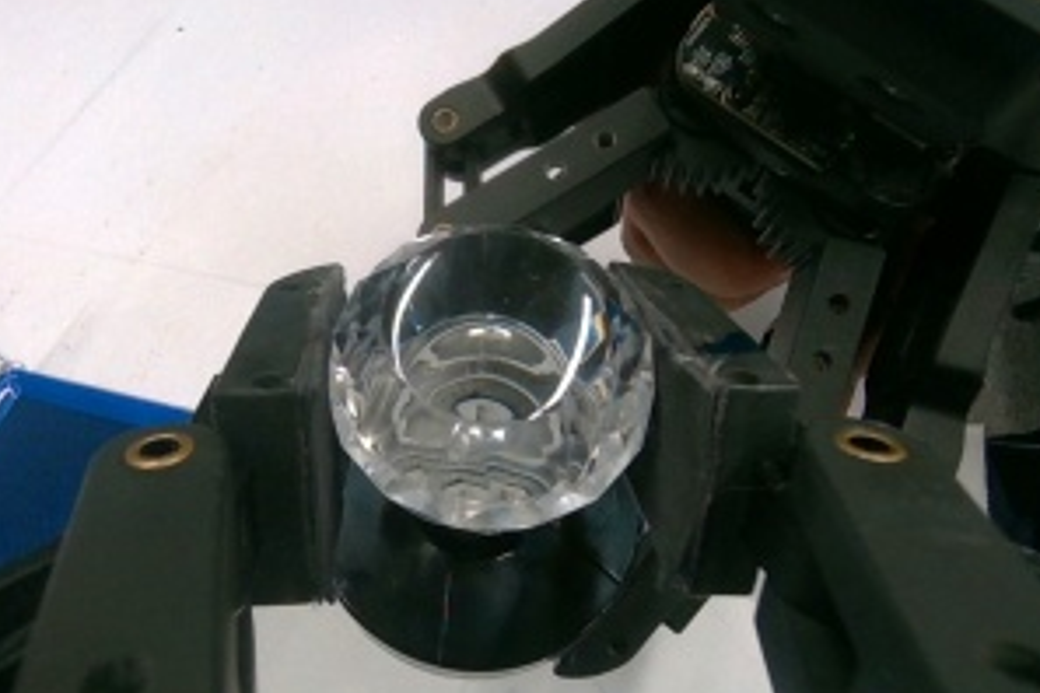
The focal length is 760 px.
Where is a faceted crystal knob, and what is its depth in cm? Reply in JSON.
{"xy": [491, 369], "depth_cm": 8.5}
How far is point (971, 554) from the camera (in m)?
0.061
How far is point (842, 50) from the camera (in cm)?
11.8
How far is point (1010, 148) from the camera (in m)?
0.123
